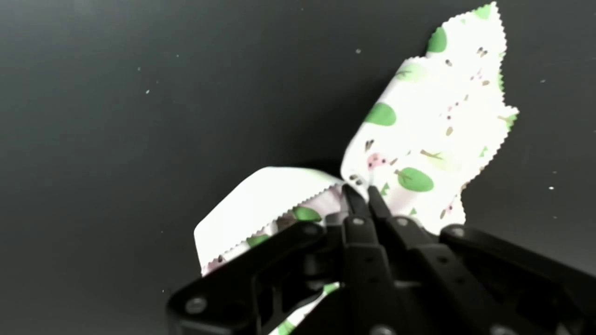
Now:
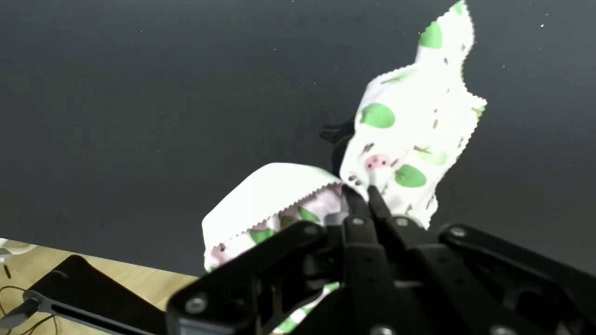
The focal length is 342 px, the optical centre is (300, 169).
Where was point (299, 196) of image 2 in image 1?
moved
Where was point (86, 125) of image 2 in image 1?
out of view
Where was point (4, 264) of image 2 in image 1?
out of view
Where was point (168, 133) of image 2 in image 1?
out of view
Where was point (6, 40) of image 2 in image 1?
out of view
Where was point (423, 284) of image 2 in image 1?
on the gripper
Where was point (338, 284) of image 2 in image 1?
moved
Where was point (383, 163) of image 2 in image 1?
moved
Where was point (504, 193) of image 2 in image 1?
out of view
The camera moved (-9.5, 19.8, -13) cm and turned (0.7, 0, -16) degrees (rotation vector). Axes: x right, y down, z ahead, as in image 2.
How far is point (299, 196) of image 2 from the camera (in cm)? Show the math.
In image 1: it moved, so can't triangulate
Depth: about 17.5 cm
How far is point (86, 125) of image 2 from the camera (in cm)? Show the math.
In image 1: out of view, so can't triangulate
Depth: about 45.4 cm
